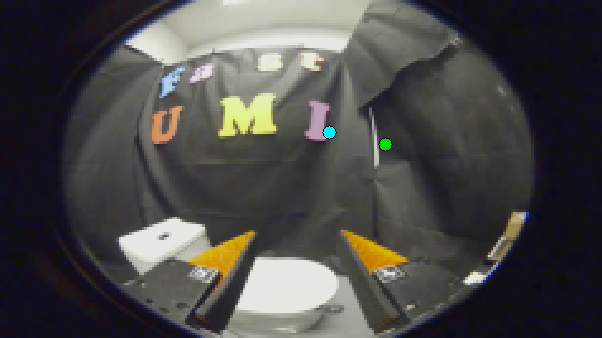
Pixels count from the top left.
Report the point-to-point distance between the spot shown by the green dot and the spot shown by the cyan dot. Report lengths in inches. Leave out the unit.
15.1

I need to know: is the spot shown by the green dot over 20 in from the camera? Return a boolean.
true

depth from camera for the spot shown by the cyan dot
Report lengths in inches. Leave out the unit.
41.5

